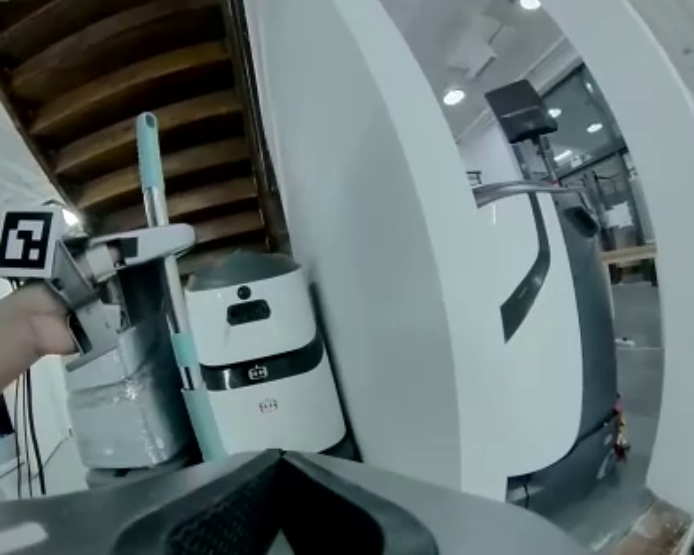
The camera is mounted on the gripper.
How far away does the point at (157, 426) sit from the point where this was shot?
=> About 90.7 centimetres from the camera.
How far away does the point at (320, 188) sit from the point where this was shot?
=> About 85.9 centimetres from the camera.
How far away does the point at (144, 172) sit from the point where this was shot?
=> About 21.9 centimetres from the camera.
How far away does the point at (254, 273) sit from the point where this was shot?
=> About 96.8 centimetres from the camera.
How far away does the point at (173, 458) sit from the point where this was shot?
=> About 90.0 centimetres from the camera.
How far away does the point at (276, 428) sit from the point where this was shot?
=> About 85.8 centimetres from the camera.
